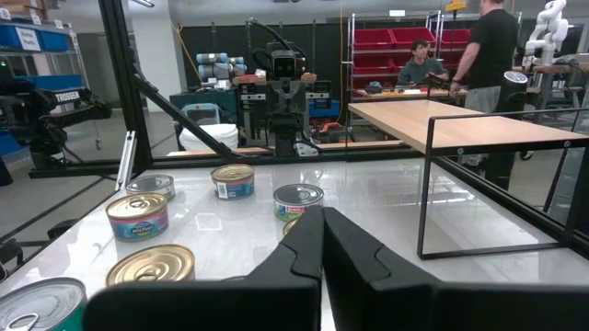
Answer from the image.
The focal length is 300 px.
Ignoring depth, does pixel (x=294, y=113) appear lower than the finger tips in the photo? No.
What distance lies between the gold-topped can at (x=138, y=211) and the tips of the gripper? Around 41.4cm.
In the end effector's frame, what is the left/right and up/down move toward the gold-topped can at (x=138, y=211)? Left: 24.5cm and down: 16.1cm.
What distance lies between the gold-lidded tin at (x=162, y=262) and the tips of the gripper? Around 28.6cm.
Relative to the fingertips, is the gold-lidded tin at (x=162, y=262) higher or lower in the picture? Lower.
